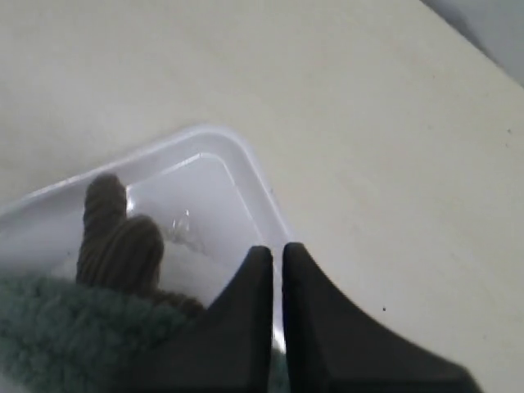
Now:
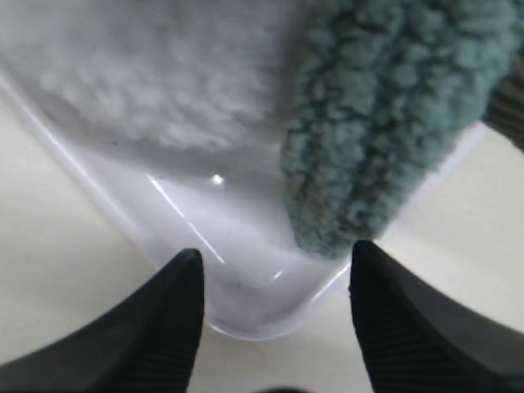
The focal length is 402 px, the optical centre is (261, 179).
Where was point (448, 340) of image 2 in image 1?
on the gripper
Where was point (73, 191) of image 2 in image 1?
out of view
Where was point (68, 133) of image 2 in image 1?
out of view
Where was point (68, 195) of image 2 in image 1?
out of view
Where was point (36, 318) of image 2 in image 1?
out of view
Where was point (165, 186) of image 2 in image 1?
out of view
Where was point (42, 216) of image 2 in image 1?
out of view
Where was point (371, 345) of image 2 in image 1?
on the gripper
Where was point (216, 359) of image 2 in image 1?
out of view
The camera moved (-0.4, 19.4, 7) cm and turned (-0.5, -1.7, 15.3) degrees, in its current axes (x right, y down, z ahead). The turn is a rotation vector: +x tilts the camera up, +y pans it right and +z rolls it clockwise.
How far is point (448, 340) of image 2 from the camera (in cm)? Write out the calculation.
Same point in image 1: it moves with the camera, so can't triangulate
Depth by eye ≈ 6.6 cm
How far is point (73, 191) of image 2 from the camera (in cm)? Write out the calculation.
Same point in image 1: out of view, so can't triangulate
Depth by eye ≈ 15.9 cm
